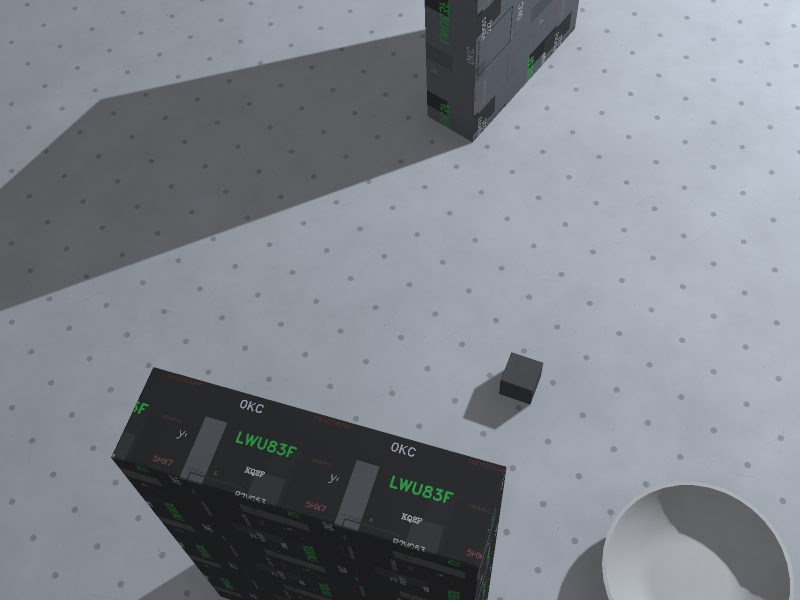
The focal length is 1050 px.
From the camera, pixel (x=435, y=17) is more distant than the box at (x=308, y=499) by 379 millimeters.
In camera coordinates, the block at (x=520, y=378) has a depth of 876 millimeters.
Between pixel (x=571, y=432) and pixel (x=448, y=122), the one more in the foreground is pixel (x=571, y=432).
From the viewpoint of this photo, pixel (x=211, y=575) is 760 millimeters away.
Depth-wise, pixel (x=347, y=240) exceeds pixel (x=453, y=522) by 451 millimeters.
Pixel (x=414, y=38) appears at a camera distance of 1100 millimeters.
